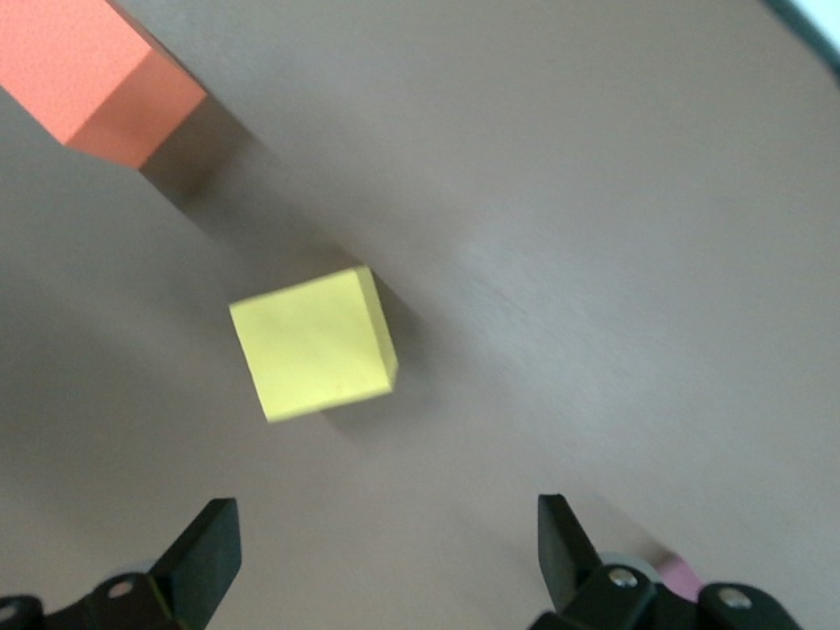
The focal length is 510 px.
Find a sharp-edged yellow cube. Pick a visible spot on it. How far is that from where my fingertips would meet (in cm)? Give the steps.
Where the fingertips would meet: pixel (389, 502), depth ~ 16.4 cm
Sharp-edged yellow cube: pixel (316, 344), depth ~ 23.9 cm
Forward = object depth - fingertip depth = 23.9 - 16.4 = 7.5 cm
Right of the fingertips ~ -3.9 cm
Down from the fingertips ~ -4.7 cm
Total distance = sqrt(forward**2 + right**2 + down**2) = sqrt(7.5**2 + (-3.9)**2 + (-4.7)**2) = 9.7 cm
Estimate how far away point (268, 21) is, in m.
0.277
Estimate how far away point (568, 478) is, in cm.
31.0
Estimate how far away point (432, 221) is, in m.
0.291
